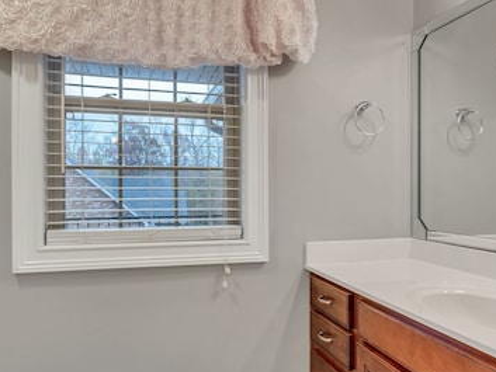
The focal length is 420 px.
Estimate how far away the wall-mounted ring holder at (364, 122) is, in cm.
200.4
